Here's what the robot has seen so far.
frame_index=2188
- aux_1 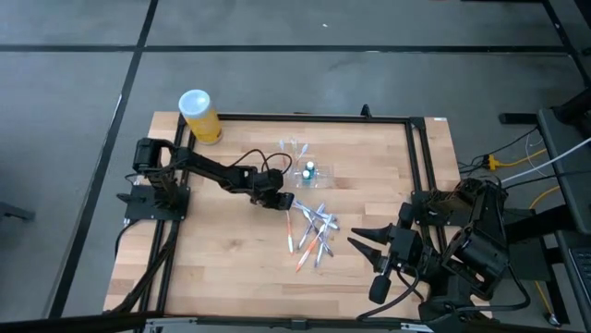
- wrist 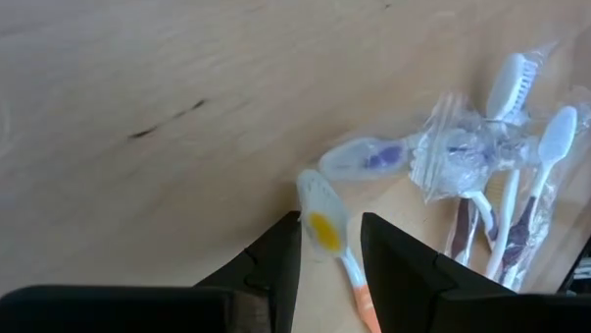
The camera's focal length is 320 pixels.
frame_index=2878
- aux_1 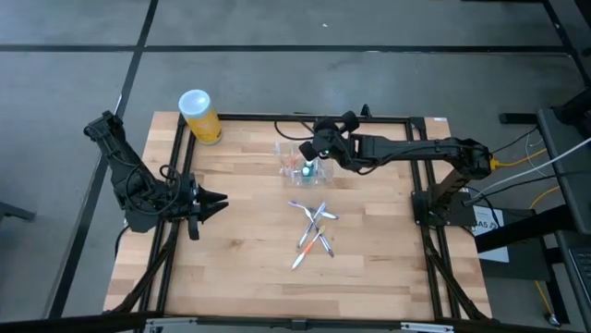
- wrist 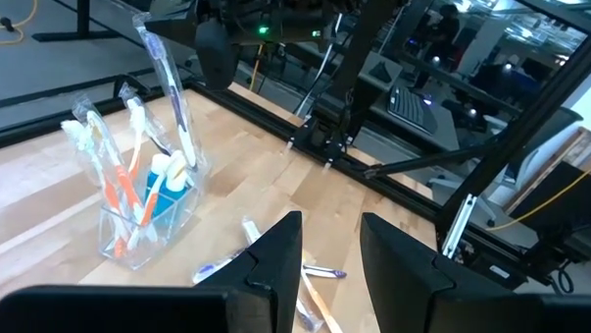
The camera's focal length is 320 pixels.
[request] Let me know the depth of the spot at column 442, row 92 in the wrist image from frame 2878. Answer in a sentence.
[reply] The camera sees the spot at column 442, row 92 in the wrist image from frame 2878 at a depth of 334.3 centimeters.
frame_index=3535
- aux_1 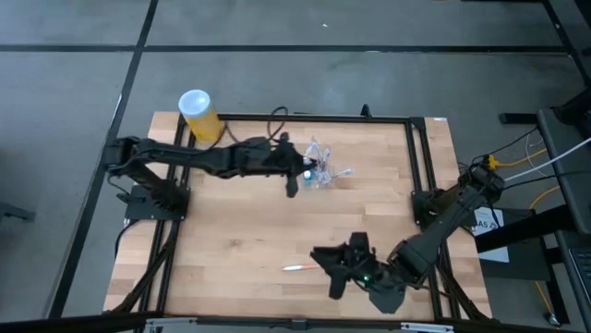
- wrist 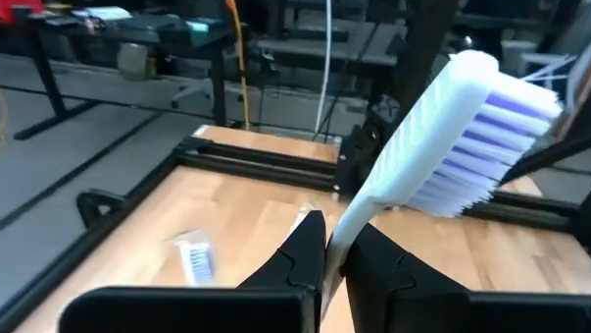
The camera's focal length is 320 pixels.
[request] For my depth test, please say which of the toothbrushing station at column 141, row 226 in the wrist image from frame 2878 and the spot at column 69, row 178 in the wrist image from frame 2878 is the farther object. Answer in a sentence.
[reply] Of the toothbrushing station at column 141, row 226 in the wrist image from frame 2878 and the spot at column 69, row 178 in the wrist image from frame 2878, the camera is farther from the spot at column 69, row 178 in the wrist image from frame 2878.
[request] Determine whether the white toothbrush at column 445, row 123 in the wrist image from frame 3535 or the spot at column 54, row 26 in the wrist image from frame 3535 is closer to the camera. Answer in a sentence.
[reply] Out of the white toothbrush at column 445, row 123 in the wrist image from frame 3535 and the spot at column 54, row 26 in the wrist image from frame 3535, closest to the camera is the white toothbrush at column 445, row 123 in the wrist image from frame 3535.
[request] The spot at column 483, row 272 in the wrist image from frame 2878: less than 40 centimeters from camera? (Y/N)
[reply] N
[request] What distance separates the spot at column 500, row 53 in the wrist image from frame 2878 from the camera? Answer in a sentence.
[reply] The range from the camera to the spot at column 500, row 53 in the wrist image from frame 2878 is 317.8 centimeters.
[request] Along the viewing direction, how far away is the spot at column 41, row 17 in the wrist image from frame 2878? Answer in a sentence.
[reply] Along the camera's viewing axis, the spot at column 41, row 17 in the wrist image from frame 2878 is 275.8 centimeters out.
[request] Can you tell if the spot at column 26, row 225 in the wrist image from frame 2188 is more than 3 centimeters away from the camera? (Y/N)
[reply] Y
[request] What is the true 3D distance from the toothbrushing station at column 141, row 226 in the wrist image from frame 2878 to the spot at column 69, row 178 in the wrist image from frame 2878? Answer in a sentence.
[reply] Measured point to point, the toothbrushing station at column 141, row 226 in the wrist image from frame 2878 and the spot at column 69, row 178 in the wrist image from frame 2878 are 18.8 centimeters apart.
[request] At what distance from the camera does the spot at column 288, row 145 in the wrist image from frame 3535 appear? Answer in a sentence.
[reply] From the lens, the spot at column 288, row 145 in the wrist image from frame 3535 is about 70.4 centimeters away.
